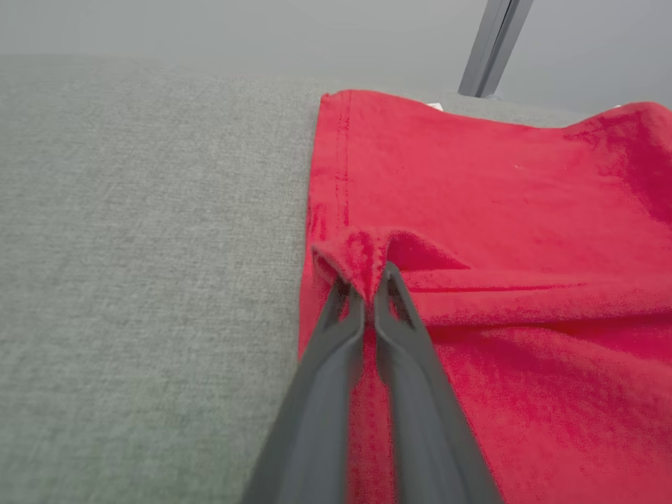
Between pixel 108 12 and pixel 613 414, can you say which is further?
pixel 108 12

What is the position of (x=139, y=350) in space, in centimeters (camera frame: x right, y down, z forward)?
(-5.7, 2.9, 11.9)

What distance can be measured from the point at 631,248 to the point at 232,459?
0.573ft

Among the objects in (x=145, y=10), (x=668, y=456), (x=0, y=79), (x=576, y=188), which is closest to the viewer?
(x=668, y=456)

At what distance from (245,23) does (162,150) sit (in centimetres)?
41.3

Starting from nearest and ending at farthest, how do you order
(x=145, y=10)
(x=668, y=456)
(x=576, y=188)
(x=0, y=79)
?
(x=668, y=456), (x=576, y=188), (x=0, y=79), (x=145, y=10)

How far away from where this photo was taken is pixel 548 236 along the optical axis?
0.16 metres

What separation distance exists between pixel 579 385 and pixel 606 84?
2.046 ft

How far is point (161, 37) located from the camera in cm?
53.6

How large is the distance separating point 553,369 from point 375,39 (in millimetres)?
516

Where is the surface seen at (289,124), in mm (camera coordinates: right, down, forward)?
(-26, -71, 217)

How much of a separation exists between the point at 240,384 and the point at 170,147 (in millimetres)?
129

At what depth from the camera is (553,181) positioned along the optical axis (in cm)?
19.0

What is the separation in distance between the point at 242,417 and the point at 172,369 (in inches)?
1.01

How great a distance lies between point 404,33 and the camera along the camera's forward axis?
0.50m

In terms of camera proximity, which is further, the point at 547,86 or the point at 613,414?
the point at 547,86

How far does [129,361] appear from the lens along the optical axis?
0.384 ft

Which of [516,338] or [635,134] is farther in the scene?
[635,134]

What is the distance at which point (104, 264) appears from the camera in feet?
0.46

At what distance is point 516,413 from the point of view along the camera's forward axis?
108 millimetres

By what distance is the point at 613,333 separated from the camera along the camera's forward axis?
0.12 metres

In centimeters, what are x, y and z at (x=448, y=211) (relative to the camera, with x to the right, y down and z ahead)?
(5.1, -1.8, 16.9)

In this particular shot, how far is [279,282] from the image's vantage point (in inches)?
5.44
